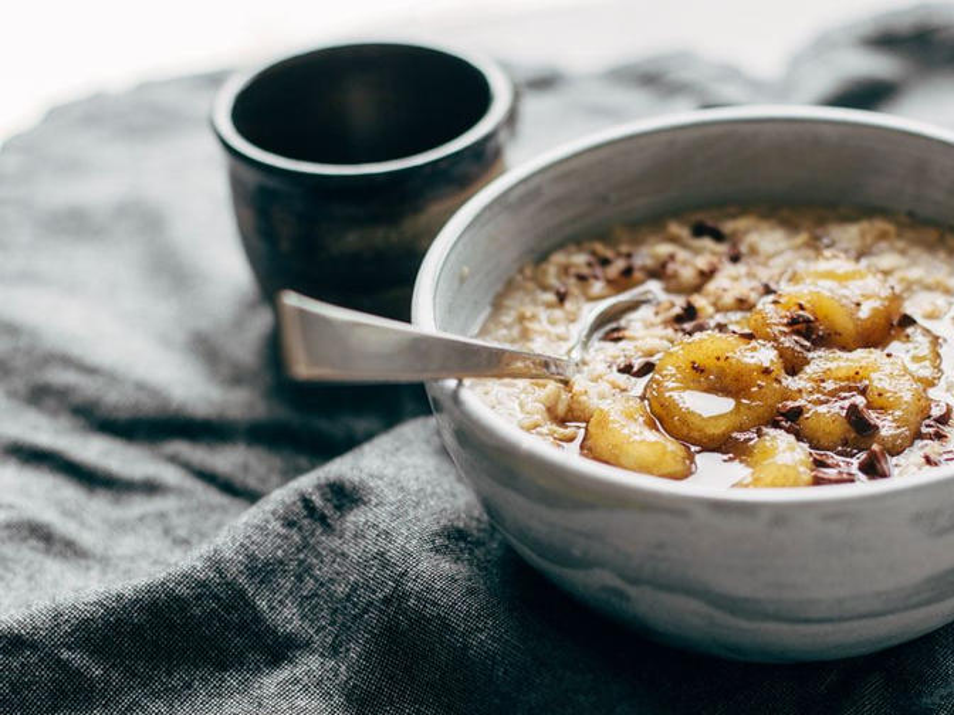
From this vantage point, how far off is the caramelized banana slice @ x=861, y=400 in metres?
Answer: Roughly 0.436m.
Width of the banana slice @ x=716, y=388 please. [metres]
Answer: Roughly 0.029m.
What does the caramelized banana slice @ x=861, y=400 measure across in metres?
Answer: Roughly 0.028m.
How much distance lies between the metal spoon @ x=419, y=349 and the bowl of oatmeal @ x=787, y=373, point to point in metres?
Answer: Roughly 0.086m.
